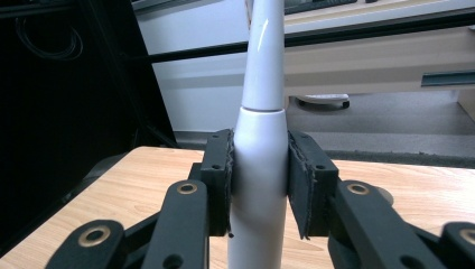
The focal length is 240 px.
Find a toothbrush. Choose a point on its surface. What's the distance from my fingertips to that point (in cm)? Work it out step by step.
Where the fingertips would meet: pixel (256, 148), depth ≈ 11.2 cm
Toothbrush: pixel (258, 163), depth ≈ 9.0 cm
Ahead = object depth - fingertip depth = 9.0 - 11.2 = -2.2 cm
Right of the fingertips ≈ -0.1 cm
Down from the fingertips ≈ 0.4 cm
Straight-line distance = sqrt(ahead^2 + right^2 + down^2) = sqrt((-2.2)^2 + (-0.1)^2 + 0.4^2) = 2.2 cm
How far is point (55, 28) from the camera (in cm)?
107.6
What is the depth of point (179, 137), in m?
1.750
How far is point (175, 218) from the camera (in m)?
0.059
